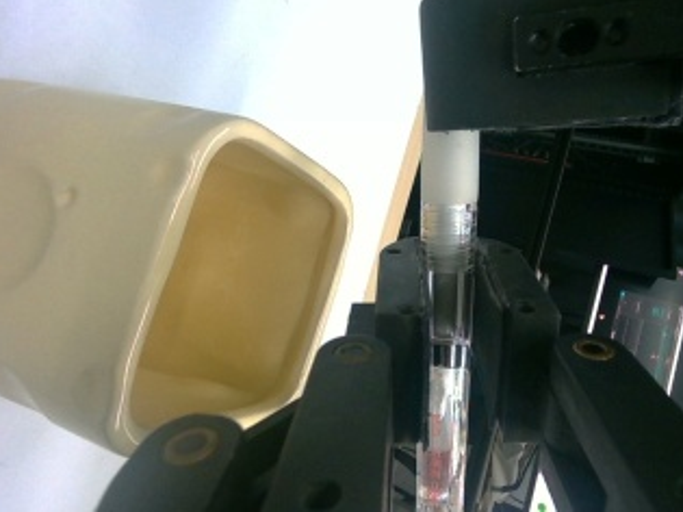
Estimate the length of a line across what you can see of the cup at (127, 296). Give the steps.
Real span ~ 7.7 cm
Opposite edges: (105, 445), (156, 102)
Span in the image = sqrt((156 - 105)**2 + (445 - 102)**2) = 347 px
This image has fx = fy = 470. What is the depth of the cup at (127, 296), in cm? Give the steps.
Depth = focal length * real span / span in the image = 470 * 7.7 / 347 = 10.4 cm
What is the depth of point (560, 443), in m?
0.067
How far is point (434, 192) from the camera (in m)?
0.095
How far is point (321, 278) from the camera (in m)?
0.170
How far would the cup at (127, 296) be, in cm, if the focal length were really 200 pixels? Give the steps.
Depth = focal length * real span / span in the image = 200 * 7.7 / 347 = 4.4 cm
